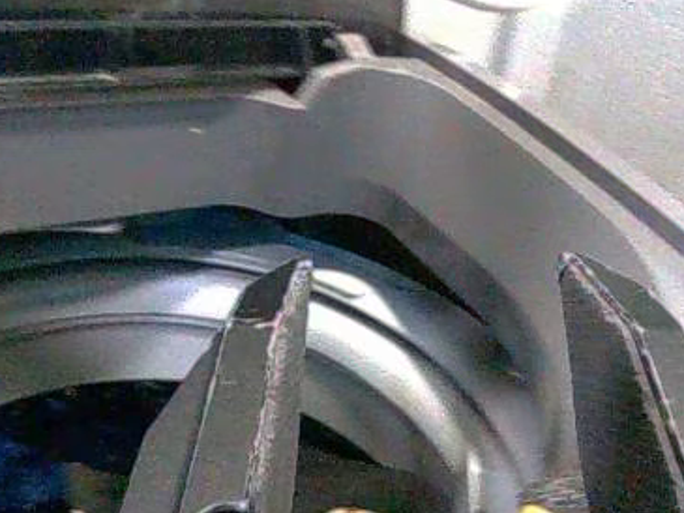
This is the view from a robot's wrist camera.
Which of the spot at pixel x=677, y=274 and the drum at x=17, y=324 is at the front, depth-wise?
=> Should be the spot at pixel x=677, y=274.
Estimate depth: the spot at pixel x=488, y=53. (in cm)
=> About 71.5 cm from the camera.
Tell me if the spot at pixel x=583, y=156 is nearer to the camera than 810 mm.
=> yes
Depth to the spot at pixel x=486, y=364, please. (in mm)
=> About 418 mm.
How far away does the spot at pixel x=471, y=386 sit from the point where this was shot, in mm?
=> Around 434 mm.
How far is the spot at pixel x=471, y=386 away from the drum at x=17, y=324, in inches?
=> ~10.4 in
